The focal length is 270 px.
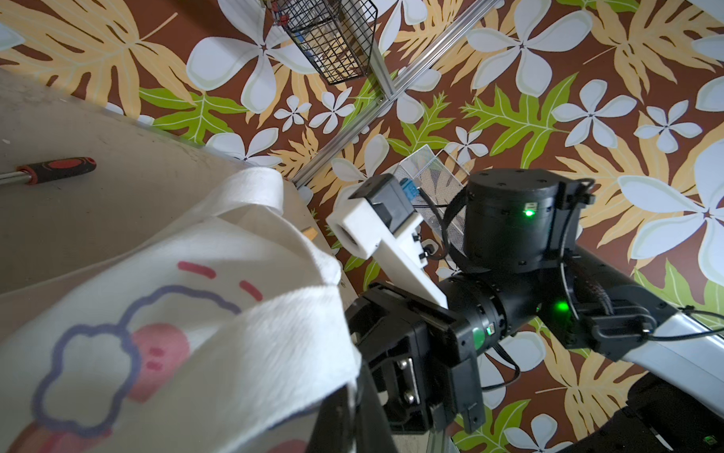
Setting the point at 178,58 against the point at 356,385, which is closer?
the point at 356,385

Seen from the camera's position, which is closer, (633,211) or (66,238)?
(66,238)

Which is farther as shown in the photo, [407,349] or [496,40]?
[496,40]

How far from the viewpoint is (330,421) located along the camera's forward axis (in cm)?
6.6

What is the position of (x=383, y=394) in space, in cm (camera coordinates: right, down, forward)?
(1.4, 10.2, 17.5)

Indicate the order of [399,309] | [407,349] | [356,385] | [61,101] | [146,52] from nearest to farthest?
[356,385], [407,349], [399,309], [61,101], [146,52]

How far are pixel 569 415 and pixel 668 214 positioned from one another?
447 millimetres

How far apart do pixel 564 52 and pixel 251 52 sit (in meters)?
0.714

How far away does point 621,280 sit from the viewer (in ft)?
0.666

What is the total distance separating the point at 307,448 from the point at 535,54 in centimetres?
88.5

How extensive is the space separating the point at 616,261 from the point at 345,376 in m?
0.751

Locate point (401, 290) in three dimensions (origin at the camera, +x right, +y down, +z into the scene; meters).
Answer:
(0.029, 0.045, 0.201)

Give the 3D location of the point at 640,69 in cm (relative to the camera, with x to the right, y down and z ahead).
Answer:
(60.1, -31.7, 59.6)

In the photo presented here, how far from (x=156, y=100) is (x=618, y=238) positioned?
3.097 feet

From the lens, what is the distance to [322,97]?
0.667 metres

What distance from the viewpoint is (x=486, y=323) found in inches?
7.34

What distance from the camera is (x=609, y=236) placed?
1.962ft

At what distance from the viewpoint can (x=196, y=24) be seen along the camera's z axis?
0.394m

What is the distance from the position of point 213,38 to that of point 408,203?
1.504 ft

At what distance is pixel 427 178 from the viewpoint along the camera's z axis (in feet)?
2.432

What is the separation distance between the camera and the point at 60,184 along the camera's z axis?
27.2 cm

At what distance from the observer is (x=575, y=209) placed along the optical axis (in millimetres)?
183

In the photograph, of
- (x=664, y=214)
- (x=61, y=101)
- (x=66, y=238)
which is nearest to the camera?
(x=66, y=238)
